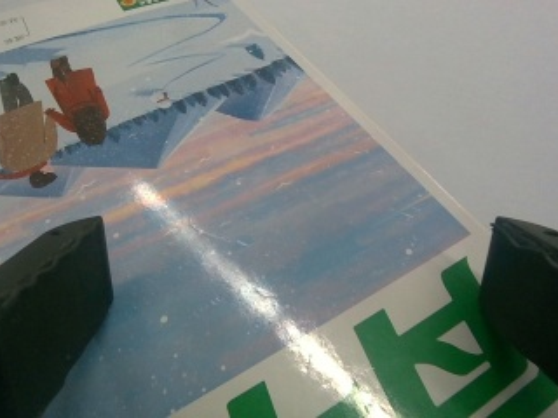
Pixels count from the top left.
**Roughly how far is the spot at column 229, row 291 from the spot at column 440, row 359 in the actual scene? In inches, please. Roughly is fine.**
2 inches

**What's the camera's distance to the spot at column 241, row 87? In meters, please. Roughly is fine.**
0.14 meters

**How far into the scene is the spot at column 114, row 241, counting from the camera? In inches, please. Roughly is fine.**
4 inches

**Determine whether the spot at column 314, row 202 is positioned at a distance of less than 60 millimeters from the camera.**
no

